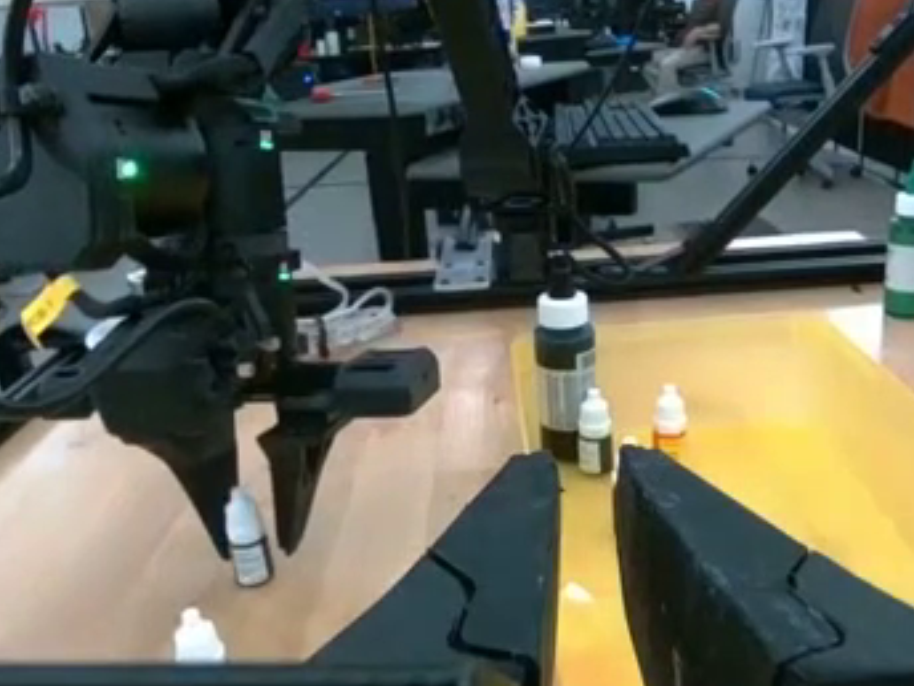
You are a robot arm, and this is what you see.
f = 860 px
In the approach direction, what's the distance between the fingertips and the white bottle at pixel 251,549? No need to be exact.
24 cm

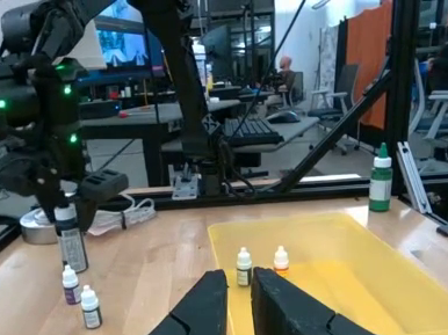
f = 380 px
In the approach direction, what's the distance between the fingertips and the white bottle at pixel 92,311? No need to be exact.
25 cm

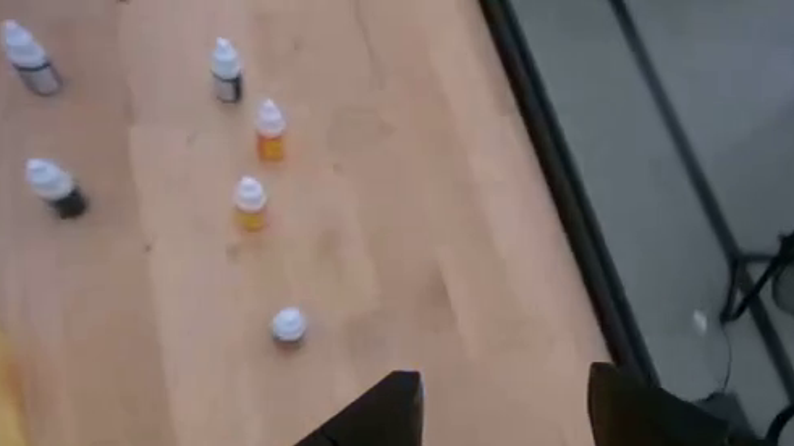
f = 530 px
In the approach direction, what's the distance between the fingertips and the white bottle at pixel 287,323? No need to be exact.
18 cm

